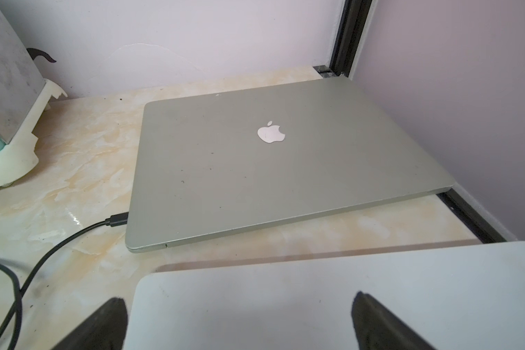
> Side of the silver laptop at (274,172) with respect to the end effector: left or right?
right
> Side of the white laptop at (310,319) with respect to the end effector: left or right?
right
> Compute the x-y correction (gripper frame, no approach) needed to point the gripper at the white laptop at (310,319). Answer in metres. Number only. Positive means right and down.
0.047, 0.062
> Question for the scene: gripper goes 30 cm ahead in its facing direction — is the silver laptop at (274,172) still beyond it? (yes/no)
No
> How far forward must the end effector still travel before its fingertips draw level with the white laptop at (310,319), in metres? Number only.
0.039
